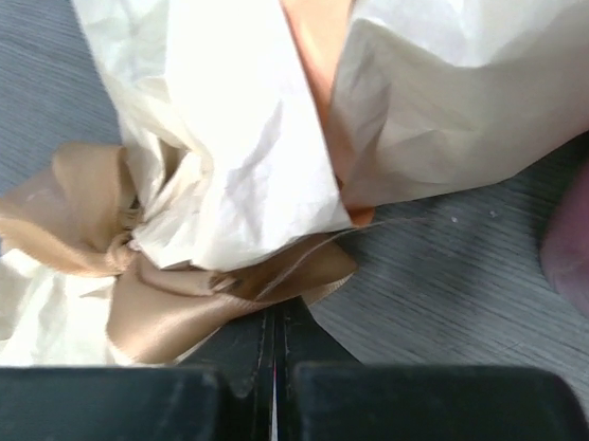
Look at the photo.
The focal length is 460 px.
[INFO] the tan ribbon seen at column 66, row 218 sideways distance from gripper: Left 0.065 m.
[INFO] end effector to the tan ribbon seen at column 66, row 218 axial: 0.014 m.
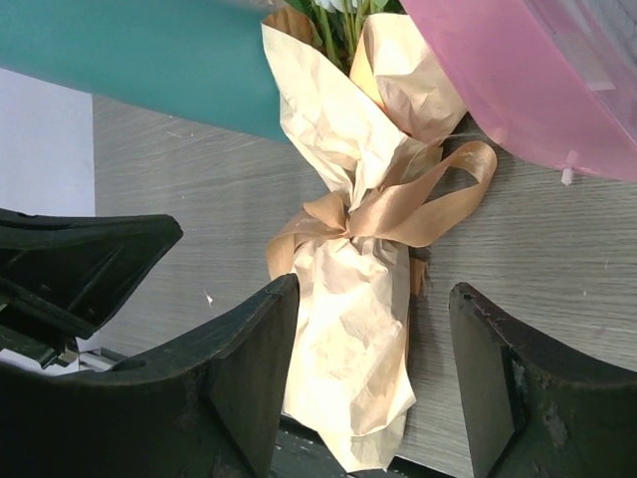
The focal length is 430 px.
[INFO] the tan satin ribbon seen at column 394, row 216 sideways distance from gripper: Right 0.010 m.
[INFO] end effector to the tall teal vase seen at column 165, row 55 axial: 0.162 m.
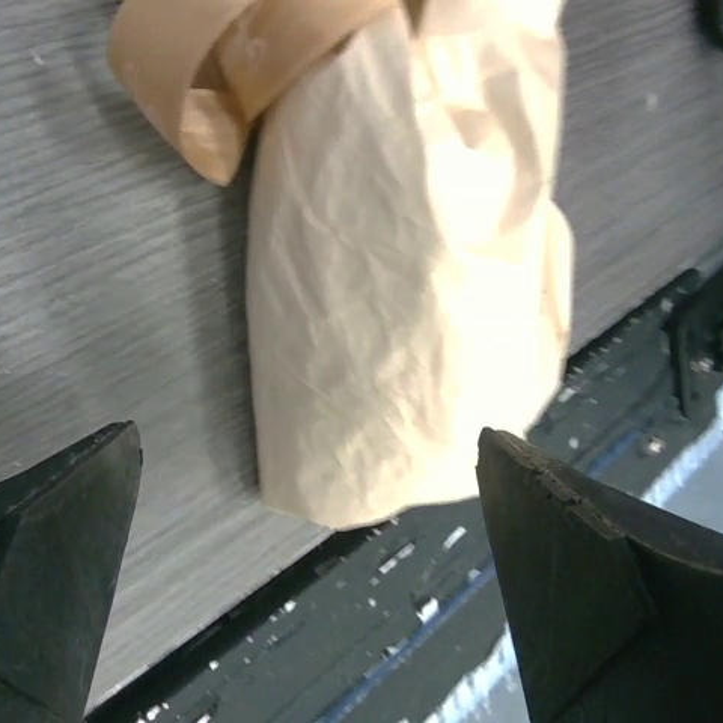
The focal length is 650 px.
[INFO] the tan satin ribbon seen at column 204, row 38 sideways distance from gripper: Left 0.021 m.
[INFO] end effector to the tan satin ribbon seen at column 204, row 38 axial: 0.058 m.
